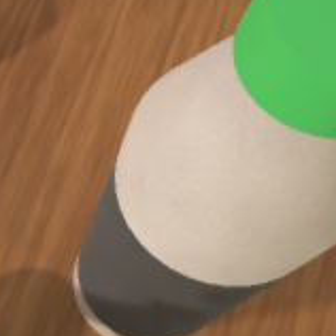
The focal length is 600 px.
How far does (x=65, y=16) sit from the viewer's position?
281mm

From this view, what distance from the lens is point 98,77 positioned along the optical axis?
0.889 ft

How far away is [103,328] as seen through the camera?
21.4 cm

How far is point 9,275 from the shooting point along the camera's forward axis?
22.3 centimetres

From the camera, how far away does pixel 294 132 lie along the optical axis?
11.1cm
